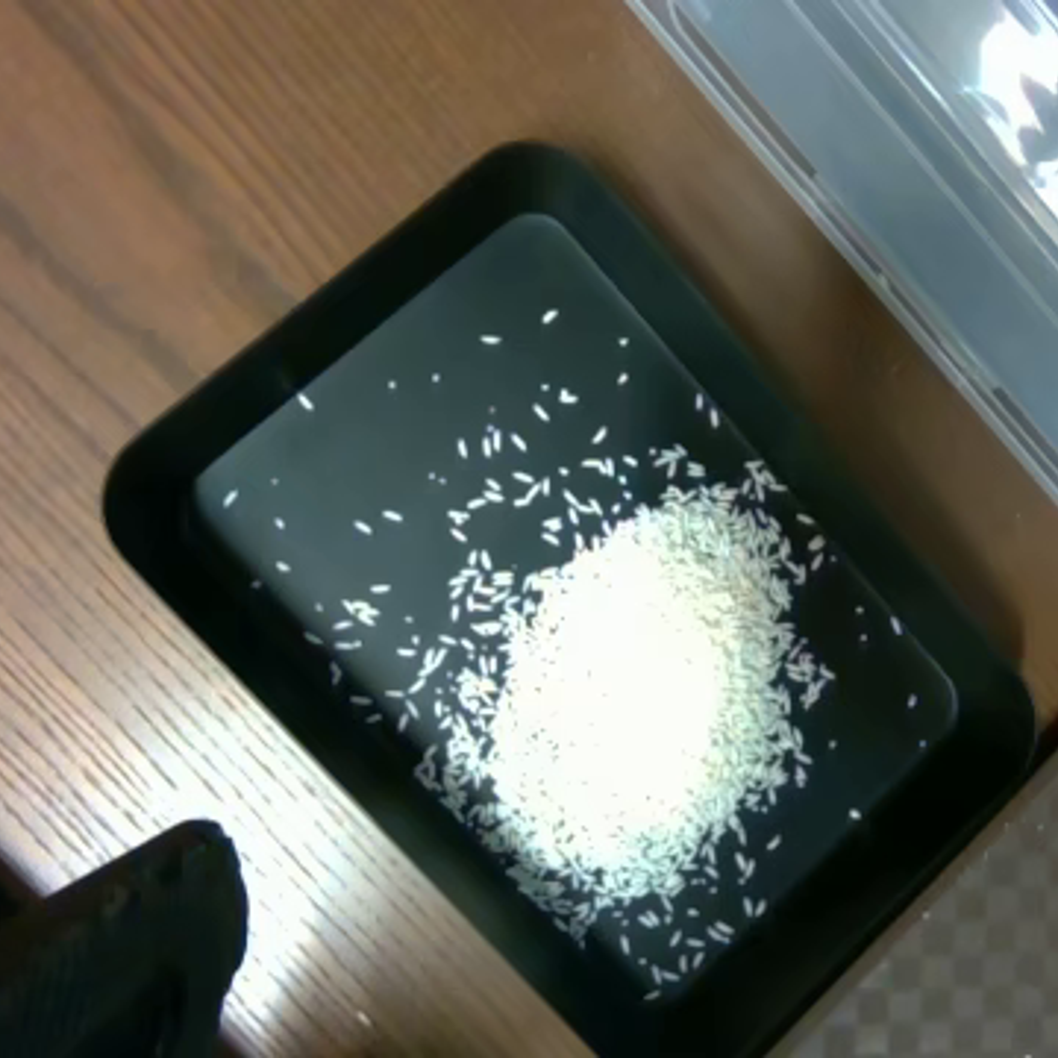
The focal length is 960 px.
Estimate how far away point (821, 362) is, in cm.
35.7
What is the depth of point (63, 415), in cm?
31.6
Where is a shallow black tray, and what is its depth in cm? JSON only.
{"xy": [310, 442], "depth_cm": 32.5}
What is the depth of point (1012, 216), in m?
0.265
